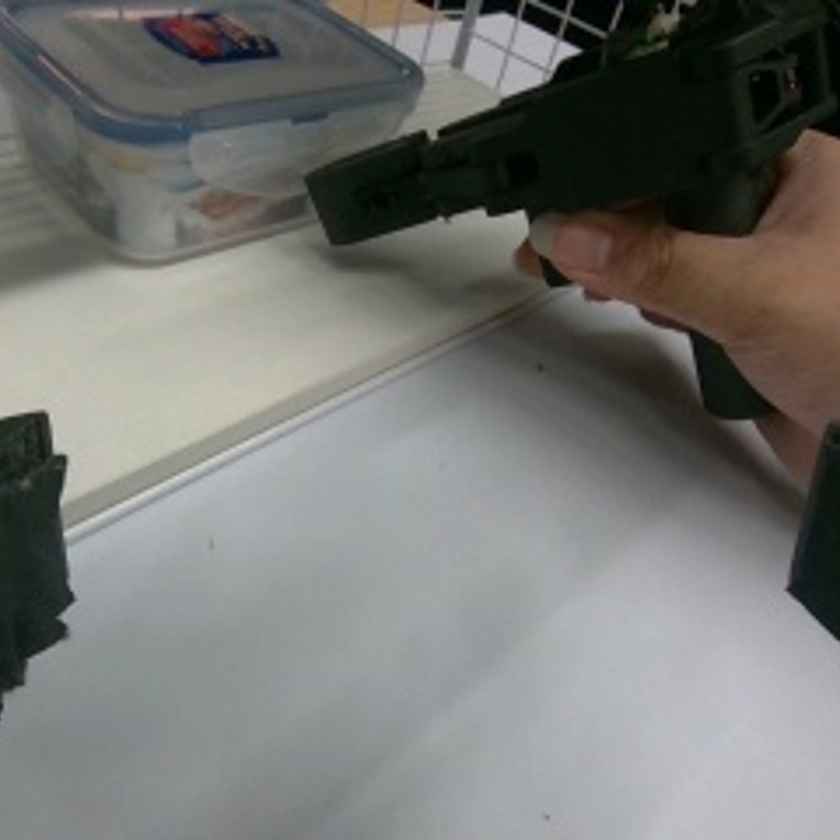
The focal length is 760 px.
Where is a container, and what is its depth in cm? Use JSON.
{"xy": [183, 103], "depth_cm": 20.8}
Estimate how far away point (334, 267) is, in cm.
25.9
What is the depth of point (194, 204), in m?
0.22
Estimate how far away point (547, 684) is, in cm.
18.0
